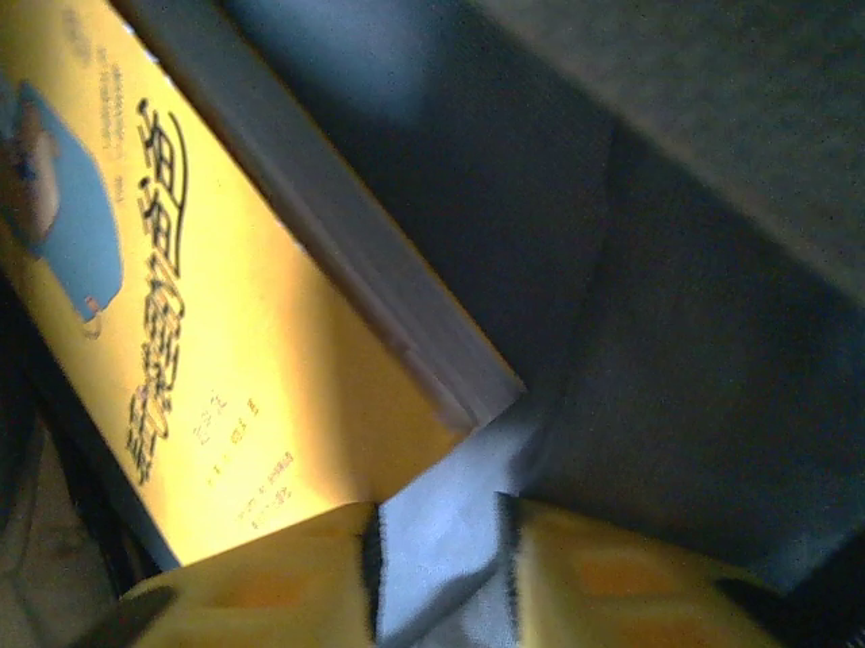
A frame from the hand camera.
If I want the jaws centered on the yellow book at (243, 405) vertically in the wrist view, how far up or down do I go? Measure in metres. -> up 0.010
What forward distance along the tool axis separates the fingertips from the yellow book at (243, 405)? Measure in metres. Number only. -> 0.023
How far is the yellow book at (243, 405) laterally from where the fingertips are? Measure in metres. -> left 0.041
